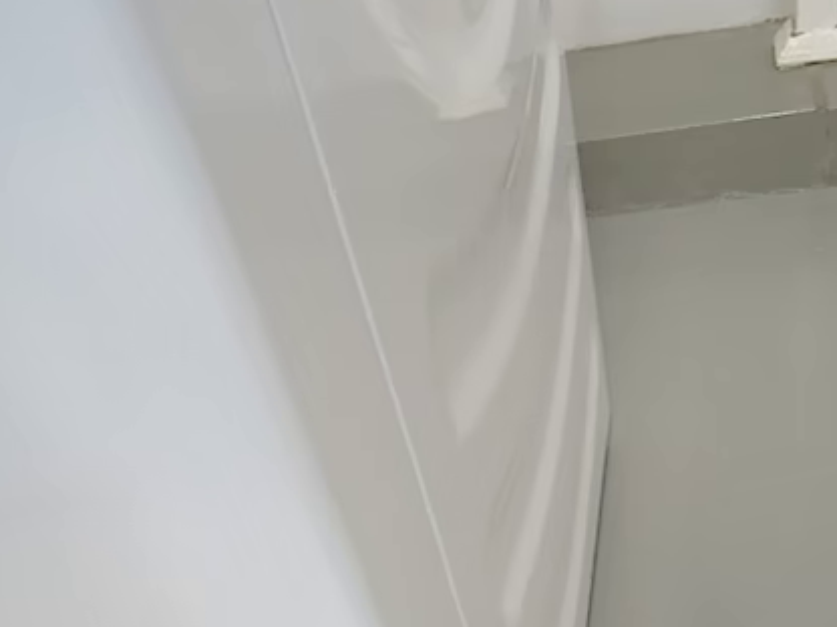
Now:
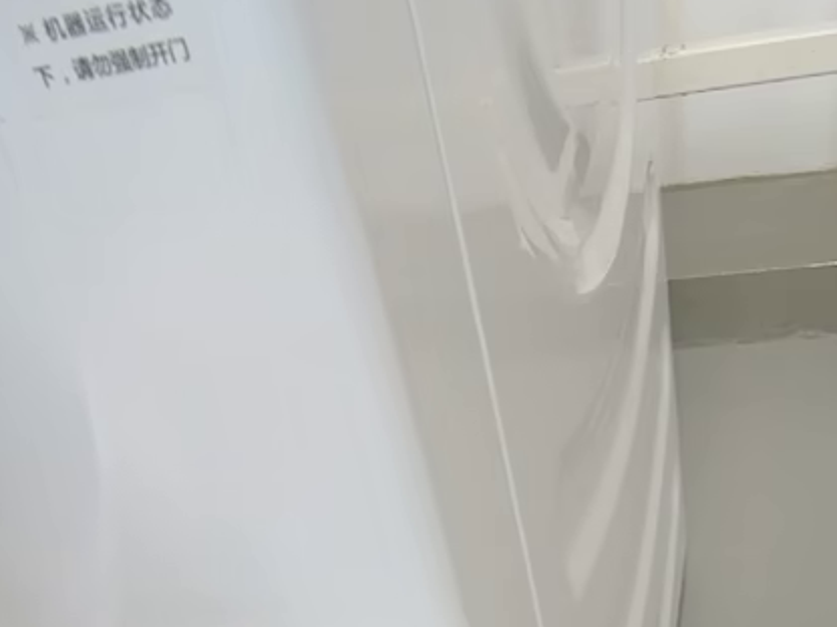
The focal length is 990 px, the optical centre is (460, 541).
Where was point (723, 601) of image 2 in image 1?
[646, 464]
